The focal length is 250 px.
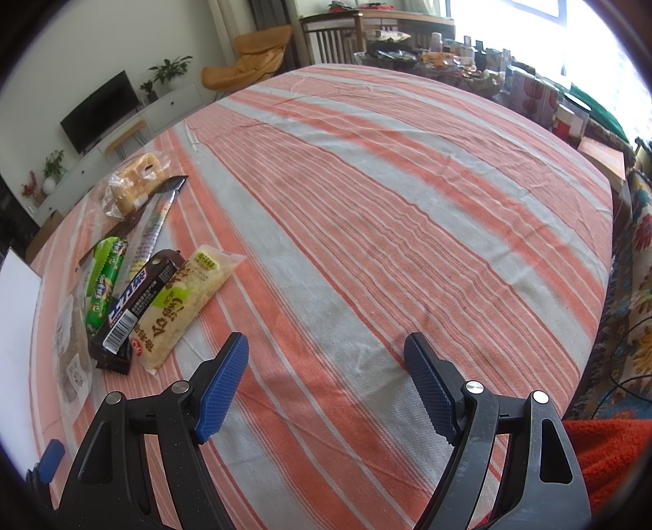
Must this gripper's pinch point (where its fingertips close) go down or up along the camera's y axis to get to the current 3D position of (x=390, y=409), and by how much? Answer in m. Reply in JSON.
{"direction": "down", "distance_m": 0.031}

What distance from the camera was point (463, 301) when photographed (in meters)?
0.127

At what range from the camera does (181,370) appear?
13.1 cm

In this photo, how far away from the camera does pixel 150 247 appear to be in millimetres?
189

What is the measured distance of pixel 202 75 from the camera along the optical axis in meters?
1.415

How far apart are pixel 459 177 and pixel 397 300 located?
0.429 ft

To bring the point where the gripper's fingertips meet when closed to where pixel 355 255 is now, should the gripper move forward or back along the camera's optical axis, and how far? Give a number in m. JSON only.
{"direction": "forward", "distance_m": 0.028}

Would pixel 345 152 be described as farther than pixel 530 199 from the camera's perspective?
Yes

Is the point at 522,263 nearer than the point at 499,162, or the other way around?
the point at 522,263

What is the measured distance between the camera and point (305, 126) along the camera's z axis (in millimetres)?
273

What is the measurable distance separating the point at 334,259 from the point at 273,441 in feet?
0.369

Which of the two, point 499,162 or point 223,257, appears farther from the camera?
point 499,162

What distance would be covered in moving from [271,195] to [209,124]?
29.2 cm

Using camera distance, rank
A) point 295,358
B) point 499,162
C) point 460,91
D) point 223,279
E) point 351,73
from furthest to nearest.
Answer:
point 351,73 → point 460,91 → point 499,162 → point 223,279 → point 295,358

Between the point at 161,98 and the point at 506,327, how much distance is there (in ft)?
9.661

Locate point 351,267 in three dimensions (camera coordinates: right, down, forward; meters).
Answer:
(0.018, -0.002, 0.153)

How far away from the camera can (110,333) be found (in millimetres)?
123

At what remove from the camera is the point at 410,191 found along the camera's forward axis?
18.0cm

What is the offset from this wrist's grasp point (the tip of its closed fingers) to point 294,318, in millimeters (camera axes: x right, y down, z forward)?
(-17, -9, 12)

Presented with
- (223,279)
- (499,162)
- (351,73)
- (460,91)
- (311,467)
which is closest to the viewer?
(311,467)

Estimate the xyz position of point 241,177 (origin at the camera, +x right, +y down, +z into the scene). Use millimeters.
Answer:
(-81, -92, 231)

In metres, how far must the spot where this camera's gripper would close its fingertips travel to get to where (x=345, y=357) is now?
0.015

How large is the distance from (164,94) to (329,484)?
305.5 centimetres

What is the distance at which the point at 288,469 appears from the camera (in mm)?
94

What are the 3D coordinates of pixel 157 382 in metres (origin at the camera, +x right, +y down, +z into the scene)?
(-0.109, 0.074, 0.128)

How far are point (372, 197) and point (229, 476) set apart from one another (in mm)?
209

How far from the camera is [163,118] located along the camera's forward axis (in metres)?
1.851
